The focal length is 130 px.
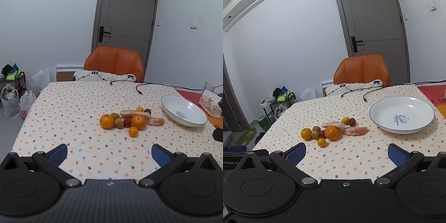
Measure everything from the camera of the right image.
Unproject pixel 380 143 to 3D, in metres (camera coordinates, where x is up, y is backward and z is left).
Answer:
(-0.084, -0.314, -0.119)

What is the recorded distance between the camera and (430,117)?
29.4cm

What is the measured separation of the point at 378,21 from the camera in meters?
1.391

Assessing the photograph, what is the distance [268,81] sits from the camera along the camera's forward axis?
6.846ft

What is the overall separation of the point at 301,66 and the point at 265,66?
73.4 centimetres

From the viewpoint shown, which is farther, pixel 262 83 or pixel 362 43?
pixel 262 83

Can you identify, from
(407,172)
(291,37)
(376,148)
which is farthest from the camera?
(291,37)

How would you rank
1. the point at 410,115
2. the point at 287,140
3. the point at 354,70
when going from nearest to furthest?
the point at 410,115 → the point at 287,140 → the point at 354,70

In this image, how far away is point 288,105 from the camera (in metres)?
2.014

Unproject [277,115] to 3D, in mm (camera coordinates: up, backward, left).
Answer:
(-67, -1924, 926)

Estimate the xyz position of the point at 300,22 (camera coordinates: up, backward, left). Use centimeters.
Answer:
(134.6, -154.9, 55.3)

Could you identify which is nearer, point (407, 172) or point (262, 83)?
point (407, 172)

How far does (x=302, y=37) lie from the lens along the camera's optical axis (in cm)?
167.2

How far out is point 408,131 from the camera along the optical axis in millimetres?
272

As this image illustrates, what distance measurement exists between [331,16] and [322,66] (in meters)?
0.787

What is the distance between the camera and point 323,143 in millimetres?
355

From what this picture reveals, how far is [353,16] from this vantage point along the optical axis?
141.7 centimetres

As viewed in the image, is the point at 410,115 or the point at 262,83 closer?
the point at 410,115

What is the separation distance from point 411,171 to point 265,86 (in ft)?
8.352

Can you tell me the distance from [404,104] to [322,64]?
1637 mm

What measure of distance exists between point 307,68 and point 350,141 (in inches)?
69.81

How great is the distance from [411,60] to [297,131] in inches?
69.56

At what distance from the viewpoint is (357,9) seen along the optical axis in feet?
4.423
